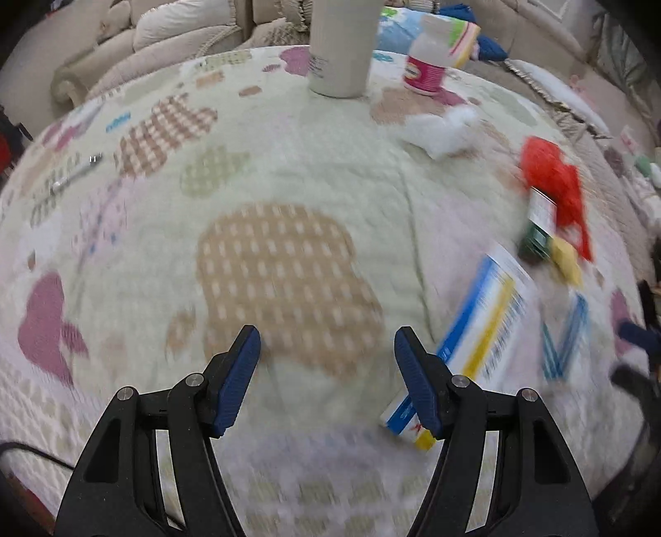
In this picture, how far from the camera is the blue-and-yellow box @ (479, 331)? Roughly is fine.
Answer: approx. 4 in
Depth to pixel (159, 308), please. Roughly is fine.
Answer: approx. 5 in
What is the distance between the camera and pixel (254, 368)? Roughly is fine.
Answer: approx. 4 in
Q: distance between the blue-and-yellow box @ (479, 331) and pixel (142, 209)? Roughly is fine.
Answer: approx. 9 in
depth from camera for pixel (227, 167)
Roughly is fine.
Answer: approx. 7 in
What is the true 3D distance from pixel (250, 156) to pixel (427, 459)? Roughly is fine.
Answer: approx. 9 in
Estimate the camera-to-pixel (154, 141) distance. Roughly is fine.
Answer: approx. 7 in
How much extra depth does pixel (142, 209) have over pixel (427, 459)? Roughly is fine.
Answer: approx. 2 in
